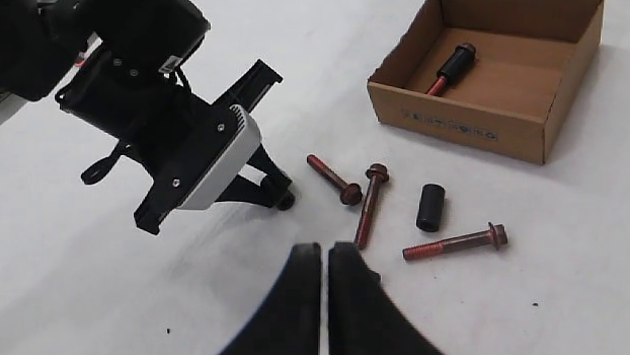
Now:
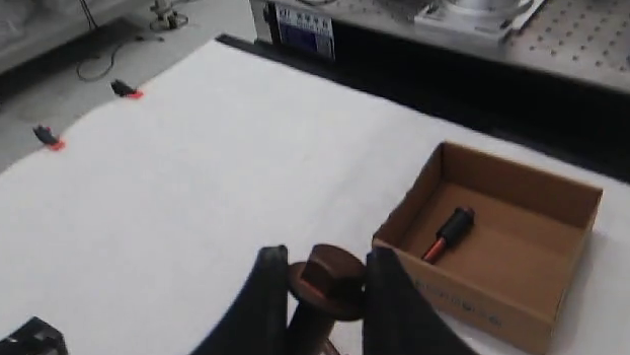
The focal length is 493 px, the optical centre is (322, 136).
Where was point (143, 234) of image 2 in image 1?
hidden
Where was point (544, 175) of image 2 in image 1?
out of view
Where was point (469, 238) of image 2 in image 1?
[471, 74]
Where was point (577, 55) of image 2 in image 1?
out of view
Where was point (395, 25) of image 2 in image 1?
out of view
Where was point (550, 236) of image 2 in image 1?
[553, 58]
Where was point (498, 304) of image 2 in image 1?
[490, 117]
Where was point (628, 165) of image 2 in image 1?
out of view
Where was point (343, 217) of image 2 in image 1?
[348, 78]
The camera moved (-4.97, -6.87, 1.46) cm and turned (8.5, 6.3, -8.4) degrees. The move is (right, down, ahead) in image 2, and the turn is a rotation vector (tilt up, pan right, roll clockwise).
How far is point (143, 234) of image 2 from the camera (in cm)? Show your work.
Match in image 1: hidden, so can't triangulate
Estimated depth ≈ 54.1 cm
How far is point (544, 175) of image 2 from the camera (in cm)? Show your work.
Match in image 1: out of view, so can't triangulate
Estimated depth ≈ 46.7 cm
